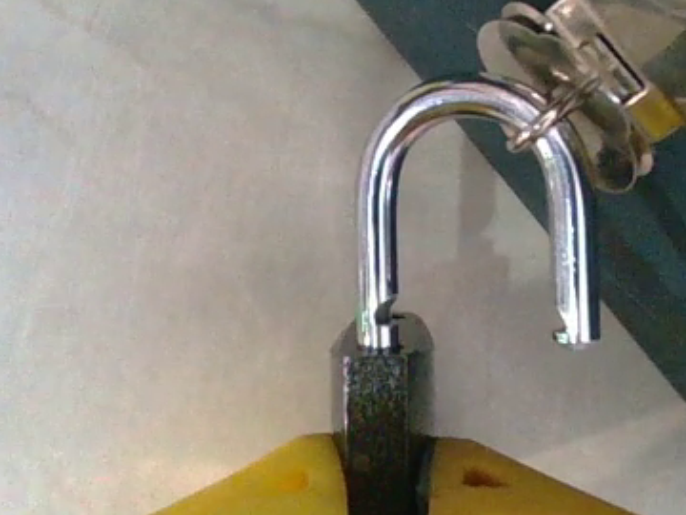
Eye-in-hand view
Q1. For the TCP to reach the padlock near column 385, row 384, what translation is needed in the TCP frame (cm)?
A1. 0.0 cm to the left, 1.7 cm up and 0.1 cm back

